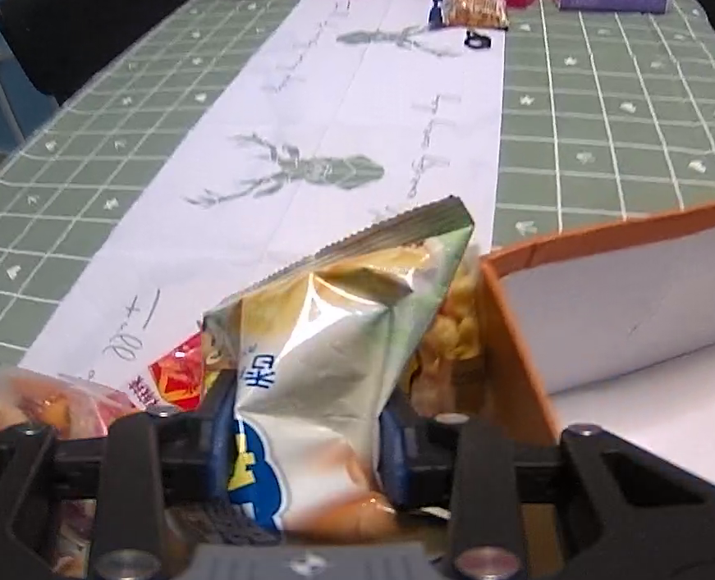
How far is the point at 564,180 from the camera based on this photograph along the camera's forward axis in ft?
1.483

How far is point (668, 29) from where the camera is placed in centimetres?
63.9

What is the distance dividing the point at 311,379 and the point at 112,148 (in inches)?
20.97

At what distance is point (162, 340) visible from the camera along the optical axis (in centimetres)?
38.2

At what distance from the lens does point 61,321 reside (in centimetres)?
40.3

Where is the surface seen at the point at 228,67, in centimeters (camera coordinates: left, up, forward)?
(14.8, 25.7, 67.2)

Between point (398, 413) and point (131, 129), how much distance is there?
22.29 inches

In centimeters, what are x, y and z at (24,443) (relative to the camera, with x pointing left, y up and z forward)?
(4.9, -2.4, 8.1)

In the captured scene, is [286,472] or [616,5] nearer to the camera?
[286,472]

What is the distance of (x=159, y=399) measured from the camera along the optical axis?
333 millimetres

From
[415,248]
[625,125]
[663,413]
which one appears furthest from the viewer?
[625,125]

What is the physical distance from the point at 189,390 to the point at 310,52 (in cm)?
47.3

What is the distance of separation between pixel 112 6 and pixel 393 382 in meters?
0.892

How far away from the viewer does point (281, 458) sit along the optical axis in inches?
4.49

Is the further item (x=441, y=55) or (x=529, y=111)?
(x=441, y=55)

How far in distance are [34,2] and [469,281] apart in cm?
77.5

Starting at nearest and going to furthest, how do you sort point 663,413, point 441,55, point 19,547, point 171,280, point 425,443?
point 19,547 < point 425,443 < point 663,413 < point 171,280 < point 441,55

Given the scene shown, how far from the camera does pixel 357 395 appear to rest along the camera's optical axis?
122mm

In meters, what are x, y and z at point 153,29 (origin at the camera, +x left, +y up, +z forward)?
(0.299, 0.383, 0.818)

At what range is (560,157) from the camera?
47.5 centimetres

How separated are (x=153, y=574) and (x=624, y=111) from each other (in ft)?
1.853

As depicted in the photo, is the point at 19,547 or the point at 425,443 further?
the point at 425,443

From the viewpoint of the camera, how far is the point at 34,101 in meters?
1.554
